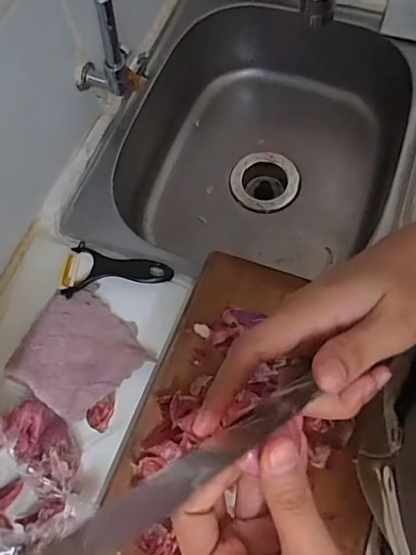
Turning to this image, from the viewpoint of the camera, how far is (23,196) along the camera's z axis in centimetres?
72.3

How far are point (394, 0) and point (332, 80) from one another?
6.01 inches

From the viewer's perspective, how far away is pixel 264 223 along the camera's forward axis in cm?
71.5

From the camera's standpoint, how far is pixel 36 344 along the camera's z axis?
48.2cm

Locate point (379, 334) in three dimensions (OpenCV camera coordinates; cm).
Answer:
(7.9, 2.5, 21.6)

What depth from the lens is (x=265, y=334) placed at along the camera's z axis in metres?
0.220

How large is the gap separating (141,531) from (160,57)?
0.557 meters

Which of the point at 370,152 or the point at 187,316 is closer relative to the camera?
the point at 187,316

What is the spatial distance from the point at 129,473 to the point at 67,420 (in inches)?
3.36

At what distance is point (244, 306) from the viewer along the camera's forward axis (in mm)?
495

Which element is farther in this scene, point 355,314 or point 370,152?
point 370,152

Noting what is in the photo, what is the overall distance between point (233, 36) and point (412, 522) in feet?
2.419

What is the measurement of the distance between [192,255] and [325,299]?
1.579 ft

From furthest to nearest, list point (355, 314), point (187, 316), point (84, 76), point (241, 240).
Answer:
point (241, 240) → point (84, 76) → point (187, 316) → point (355, 314)

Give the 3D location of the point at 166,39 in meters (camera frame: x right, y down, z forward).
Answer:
(-0.054, -0.324, 0.635)

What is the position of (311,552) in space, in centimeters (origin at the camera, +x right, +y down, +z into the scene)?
(4.0, 10.4, 18.8)

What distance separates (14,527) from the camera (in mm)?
461

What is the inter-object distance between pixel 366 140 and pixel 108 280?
0.484m

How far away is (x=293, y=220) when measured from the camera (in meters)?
0.713

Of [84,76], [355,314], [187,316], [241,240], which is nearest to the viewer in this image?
[355,314]

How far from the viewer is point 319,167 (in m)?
0.748

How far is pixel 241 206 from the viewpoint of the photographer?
72.9cm
